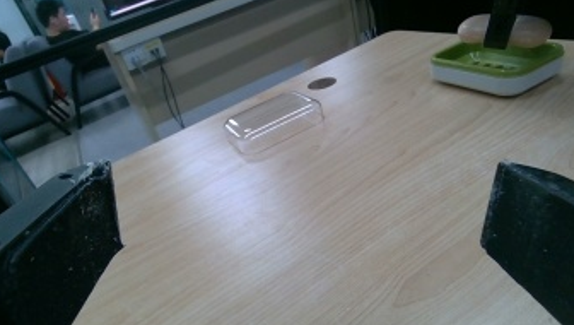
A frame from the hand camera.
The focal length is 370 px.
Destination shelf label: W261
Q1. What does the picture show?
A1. Two dark gripper jaws frame a table with a clear plastic lid and a green and white tray, with people seated in the background.

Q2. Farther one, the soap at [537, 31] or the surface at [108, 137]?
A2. the surface at [108, 137]

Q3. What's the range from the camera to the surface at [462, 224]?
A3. 31.2 cm

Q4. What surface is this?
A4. It is a light wood-grain tabletop in an indoor room.

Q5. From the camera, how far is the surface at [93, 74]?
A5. 282.8 cm

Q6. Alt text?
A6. A gripper's view of a wooden table with a clear plastic cover and a green and white dish holding an oval bar.

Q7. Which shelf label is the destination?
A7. W261

